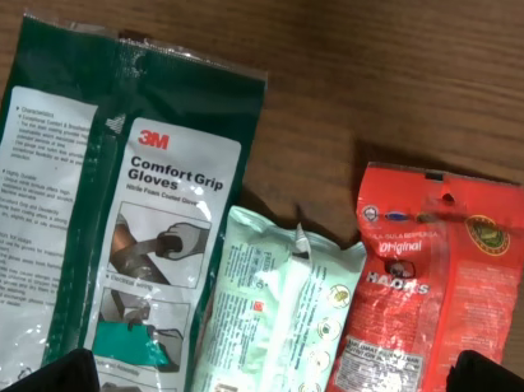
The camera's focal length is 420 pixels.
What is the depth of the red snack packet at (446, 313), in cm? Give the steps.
True size ≈ 8.8 cm
Edges: (356, 296), (509, 325)
Size in the image = √((509 − 356)² + (325 − 296)²) = 156 px
Depth = focal length × true size ÷ size in the image = 420 × 8.8 ÷ 156 = 23.7 cm
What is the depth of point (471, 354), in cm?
9.0
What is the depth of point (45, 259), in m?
0.22
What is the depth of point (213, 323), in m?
0.23
